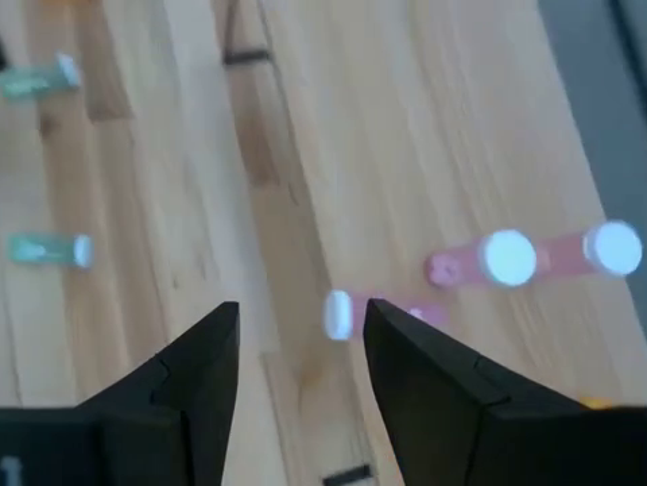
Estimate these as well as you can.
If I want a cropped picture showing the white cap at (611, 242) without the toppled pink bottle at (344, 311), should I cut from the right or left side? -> Left.
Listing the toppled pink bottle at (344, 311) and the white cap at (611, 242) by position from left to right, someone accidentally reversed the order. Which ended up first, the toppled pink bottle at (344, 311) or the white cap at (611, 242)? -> The white cap.
